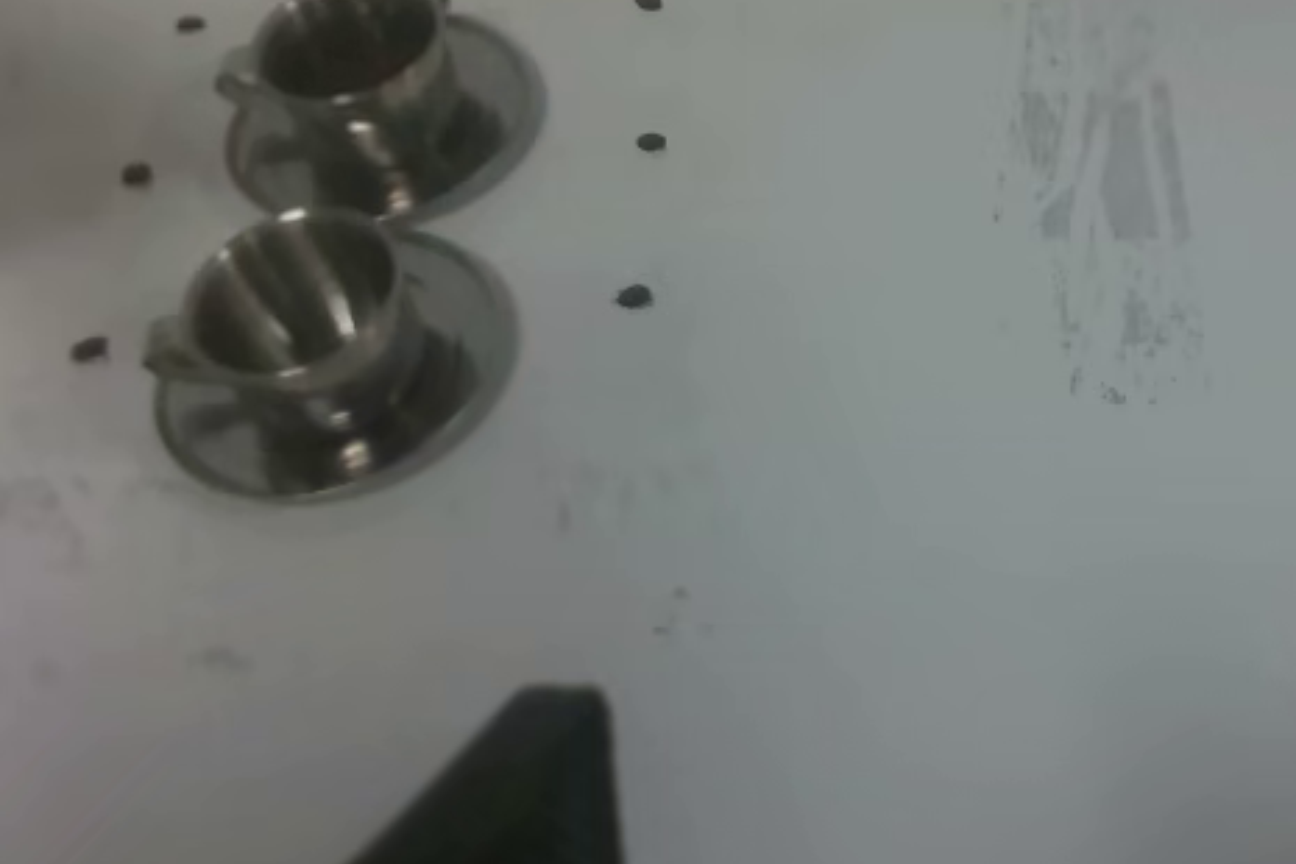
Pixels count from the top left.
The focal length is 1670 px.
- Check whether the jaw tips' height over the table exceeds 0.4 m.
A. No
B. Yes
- A.
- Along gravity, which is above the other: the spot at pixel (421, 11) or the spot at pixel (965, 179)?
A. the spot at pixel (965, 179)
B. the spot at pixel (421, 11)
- B.
